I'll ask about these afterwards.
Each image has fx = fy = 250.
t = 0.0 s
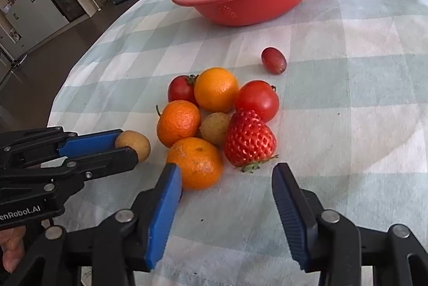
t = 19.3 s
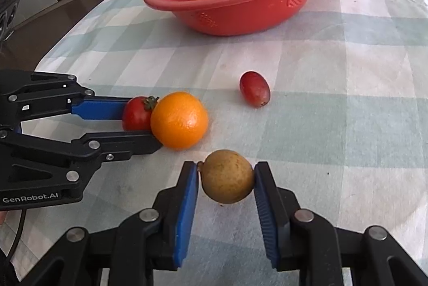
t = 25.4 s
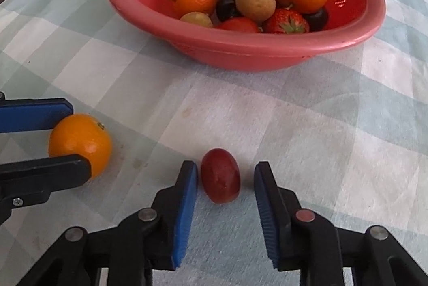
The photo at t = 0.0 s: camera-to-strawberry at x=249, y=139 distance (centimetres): 14.6
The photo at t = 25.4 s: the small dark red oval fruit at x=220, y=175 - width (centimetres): 2.0
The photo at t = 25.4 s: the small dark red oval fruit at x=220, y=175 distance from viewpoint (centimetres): 11.5
